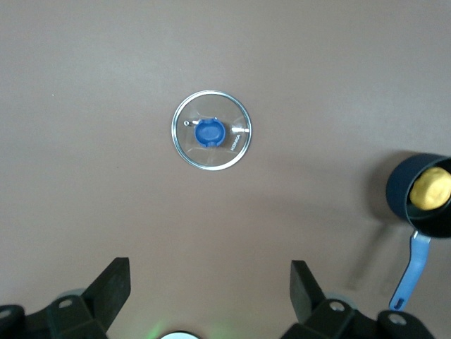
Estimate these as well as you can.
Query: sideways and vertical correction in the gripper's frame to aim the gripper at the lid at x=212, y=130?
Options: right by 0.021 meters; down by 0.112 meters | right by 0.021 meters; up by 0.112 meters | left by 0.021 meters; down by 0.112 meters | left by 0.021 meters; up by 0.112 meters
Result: left by 0.021 meters; up by 0.112 meters
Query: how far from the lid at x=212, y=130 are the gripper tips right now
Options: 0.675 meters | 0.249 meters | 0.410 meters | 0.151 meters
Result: 0.410 meters
